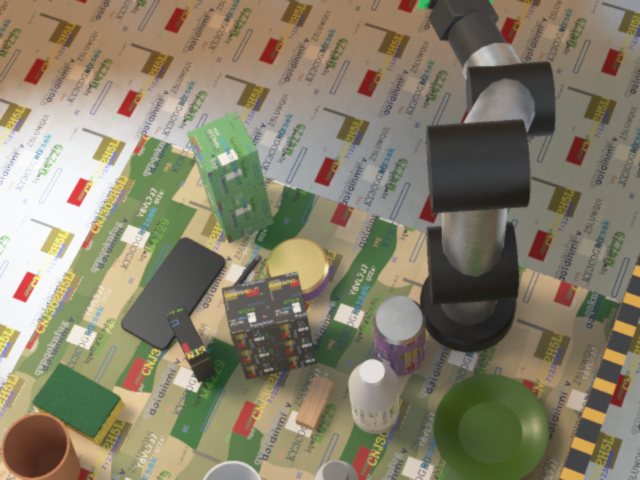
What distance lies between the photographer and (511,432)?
5.412 feet

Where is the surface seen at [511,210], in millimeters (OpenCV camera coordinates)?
(406, -62, 2721)

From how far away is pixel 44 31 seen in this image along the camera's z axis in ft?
9.862

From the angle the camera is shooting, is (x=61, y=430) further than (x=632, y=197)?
No

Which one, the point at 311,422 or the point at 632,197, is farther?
the point at 632,197

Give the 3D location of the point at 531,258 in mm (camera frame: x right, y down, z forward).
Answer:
(440, 38, 2669)

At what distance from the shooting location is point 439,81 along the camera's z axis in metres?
2.872

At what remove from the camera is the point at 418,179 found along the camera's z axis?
9.082 ft

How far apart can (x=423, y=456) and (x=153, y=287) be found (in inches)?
17.20

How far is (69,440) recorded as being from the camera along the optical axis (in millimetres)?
1574

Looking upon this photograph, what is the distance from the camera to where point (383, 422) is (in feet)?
5.338

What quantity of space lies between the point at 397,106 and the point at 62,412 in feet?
4.551

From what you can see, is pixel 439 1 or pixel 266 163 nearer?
pixel 439 1

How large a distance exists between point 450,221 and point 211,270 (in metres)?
0.428

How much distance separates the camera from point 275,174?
2797 millimetres

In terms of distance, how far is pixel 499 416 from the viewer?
166.0cm

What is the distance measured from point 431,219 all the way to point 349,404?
108.9cm
